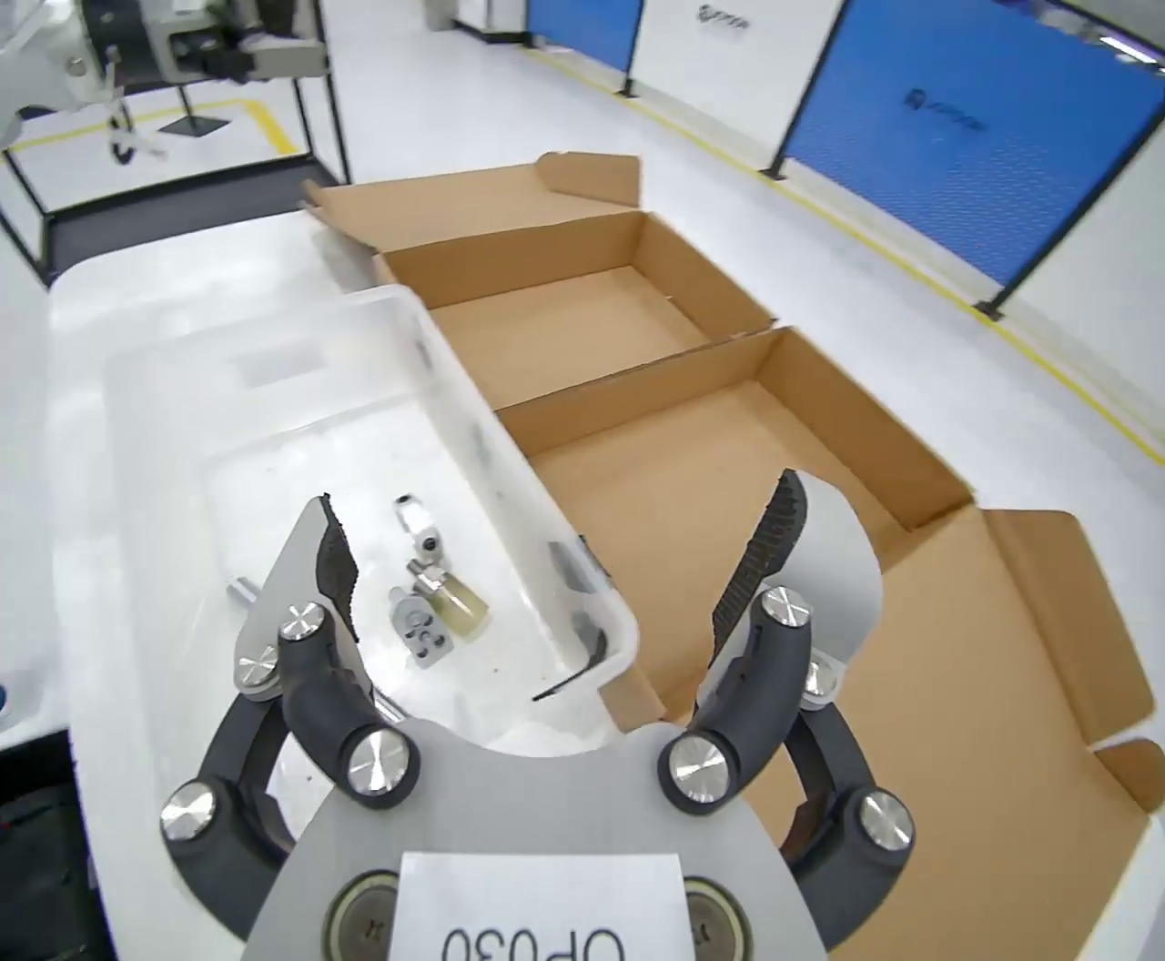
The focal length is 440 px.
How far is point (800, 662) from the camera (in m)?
0.073
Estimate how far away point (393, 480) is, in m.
0.334
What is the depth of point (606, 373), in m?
0.427
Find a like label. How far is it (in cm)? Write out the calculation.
Location: (536, 909)
Opposite edges: (395, 906), (686, 906)
Size in pixels = 686 − 395 = 291 px
Real size ≈ 3.3 cm
Depth = focal length × real size / size in pixels = 440 × 3.3 / 291 = 5.0 cm
